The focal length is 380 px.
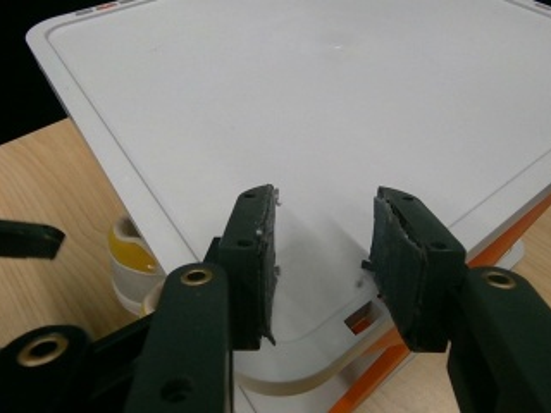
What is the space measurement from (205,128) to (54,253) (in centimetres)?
15.4

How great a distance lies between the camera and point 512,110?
15.5 centimetres

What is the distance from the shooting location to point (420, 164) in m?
0.136

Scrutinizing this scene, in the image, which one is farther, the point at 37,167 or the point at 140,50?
the point at 37,167

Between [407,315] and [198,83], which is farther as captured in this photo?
[198,83]

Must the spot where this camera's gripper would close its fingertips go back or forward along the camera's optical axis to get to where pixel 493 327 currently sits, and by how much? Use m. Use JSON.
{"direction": "back", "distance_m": 0.058}

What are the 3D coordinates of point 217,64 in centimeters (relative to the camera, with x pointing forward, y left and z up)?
(18.5, 2.8, 7.0)

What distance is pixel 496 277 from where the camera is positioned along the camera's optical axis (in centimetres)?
6.6

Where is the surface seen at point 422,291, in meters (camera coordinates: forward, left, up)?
(0.070, -0.028, -0.016)

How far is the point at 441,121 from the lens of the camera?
0.152 meters

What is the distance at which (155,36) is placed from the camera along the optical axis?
8.01 inches

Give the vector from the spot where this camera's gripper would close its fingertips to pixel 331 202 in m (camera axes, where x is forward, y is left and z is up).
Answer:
(0.015, -0.005, 0.008)

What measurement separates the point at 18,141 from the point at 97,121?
33.8 cm

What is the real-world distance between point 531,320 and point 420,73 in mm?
149

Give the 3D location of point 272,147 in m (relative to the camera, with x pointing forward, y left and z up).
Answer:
(0.145, 0.001, 0.023)

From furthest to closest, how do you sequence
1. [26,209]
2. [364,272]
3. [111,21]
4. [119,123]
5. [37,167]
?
[37,167]
[26,209]
[111,21]
[119,123]
[364,272]

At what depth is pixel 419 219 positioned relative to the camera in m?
0.079

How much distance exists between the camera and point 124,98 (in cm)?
16.7

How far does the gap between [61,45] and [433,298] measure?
0.216 meters

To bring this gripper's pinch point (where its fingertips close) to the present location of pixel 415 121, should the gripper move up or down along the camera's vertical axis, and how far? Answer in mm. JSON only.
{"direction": "up", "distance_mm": 42}

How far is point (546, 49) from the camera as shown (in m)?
0.187

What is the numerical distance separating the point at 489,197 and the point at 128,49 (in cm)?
18.2

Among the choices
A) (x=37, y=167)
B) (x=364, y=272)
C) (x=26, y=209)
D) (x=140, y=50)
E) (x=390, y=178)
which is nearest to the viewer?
(x=364, y=272)

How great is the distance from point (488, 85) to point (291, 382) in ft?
0.515

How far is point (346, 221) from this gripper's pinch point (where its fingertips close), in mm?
13

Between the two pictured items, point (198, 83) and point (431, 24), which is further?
point (431, 24)

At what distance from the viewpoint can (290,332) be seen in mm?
99
